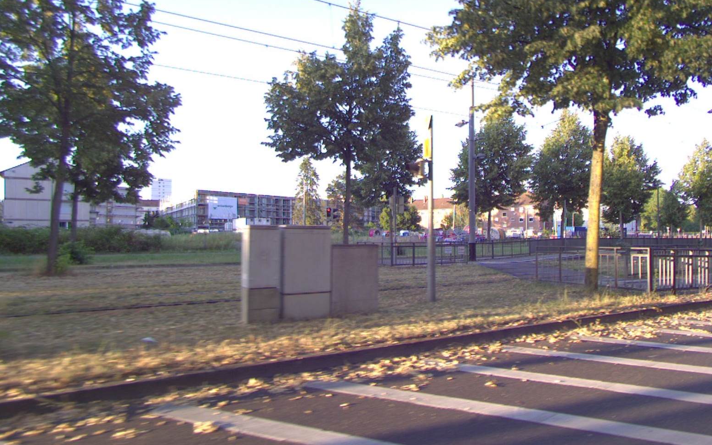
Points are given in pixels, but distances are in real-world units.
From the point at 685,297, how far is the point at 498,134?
29.4 meters

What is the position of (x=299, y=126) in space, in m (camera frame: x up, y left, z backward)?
(3.62, 2.23, -17.93)

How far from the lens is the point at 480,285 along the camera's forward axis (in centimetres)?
1050

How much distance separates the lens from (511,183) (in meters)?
36.7

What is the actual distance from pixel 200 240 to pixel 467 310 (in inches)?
1376

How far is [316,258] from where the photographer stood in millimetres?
6924

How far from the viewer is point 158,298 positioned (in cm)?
850

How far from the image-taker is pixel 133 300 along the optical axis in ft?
27.2

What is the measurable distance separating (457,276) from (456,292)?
3274 mm

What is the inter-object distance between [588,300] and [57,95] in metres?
15.9

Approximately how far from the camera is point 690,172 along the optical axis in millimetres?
32666

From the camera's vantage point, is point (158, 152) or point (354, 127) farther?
point (354, 127)

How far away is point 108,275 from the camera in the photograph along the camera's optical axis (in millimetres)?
13346

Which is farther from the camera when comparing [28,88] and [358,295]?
[28,88]

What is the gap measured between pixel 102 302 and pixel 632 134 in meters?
52.9

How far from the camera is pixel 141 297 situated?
867cm

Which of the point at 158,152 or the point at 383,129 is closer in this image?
the point at 158,152

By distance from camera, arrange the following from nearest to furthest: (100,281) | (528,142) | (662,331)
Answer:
(662,331), (100,281), (528,142)

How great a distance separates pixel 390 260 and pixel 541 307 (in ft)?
34.6

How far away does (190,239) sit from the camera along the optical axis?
3796cm

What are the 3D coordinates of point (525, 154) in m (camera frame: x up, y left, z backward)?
(5.04, -13.14, -34.63)

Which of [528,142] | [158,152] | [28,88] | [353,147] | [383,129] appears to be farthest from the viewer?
[528,142]

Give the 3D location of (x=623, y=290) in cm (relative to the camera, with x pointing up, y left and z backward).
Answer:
(-133, -549, -908)
